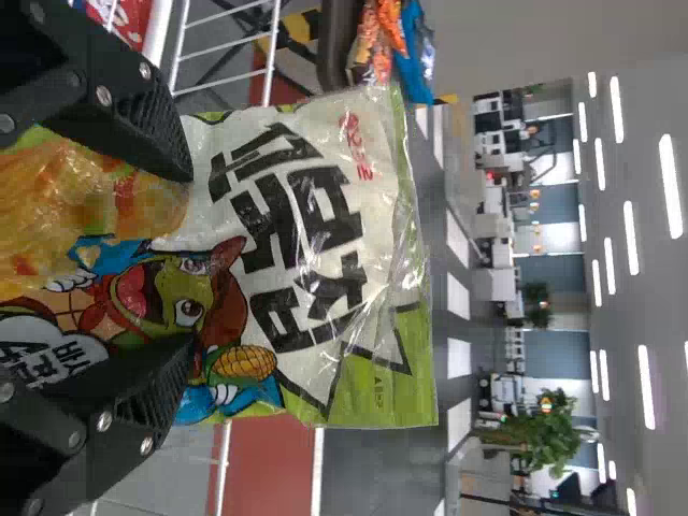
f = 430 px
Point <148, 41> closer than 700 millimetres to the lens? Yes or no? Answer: Yes.
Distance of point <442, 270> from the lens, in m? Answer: Approx. 5.183 metres.
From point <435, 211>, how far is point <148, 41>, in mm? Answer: Approx. 4955 millimetres.
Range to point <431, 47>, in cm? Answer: Approx. 159.2 centimetres.
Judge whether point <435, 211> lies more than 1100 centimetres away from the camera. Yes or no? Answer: No.
